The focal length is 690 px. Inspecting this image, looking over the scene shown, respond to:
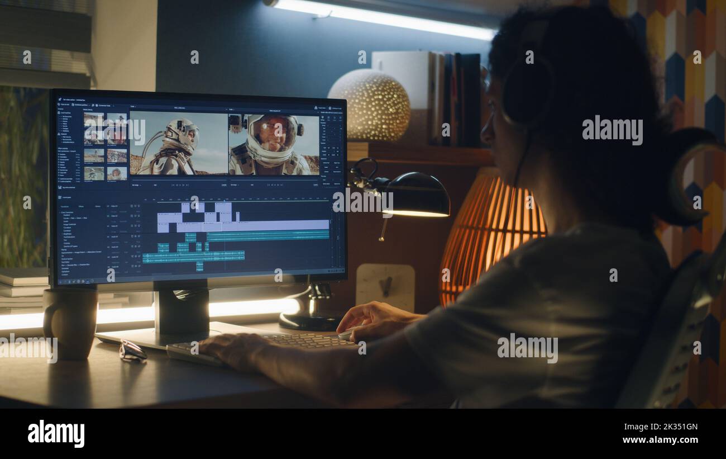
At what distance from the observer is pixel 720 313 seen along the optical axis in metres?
2.15

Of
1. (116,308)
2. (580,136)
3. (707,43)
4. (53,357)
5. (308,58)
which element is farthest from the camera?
(707,43)

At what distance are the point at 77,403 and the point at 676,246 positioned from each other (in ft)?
6.38

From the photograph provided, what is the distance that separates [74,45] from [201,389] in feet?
3.70

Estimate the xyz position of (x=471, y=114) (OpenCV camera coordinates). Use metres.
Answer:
(0.30, -0.31, 1.87)

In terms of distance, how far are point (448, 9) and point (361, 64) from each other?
0.30 metres

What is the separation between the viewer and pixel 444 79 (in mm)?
1825

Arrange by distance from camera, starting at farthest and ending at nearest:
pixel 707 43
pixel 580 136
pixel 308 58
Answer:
pixel 707 43, pixel 308 58, pixel 580 136

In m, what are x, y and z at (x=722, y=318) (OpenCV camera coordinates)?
(1.13, 0.28, 2.14)

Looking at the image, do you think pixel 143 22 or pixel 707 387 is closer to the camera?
pixel 143 22

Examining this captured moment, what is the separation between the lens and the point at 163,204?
51.5 inches

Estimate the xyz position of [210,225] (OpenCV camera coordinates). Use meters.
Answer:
(-0.30, -0.01, 1.35)

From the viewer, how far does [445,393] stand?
1108 millimetres

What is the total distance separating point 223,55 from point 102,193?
0.58 meters

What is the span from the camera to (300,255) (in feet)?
4.70

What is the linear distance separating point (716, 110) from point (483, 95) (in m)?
0.80

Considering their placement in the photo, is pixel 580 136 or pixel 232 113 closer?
pixel 580 136

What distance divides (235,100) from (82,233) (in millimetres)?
387

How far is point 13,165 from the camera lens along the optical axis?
1770 millimetres

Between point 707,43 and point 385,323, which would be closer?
point 385,323

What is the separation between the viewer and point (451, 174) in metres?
2.03

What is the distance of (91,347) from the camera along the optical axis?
1201mm

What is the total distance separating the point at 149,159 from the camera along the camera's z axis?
4.25ft
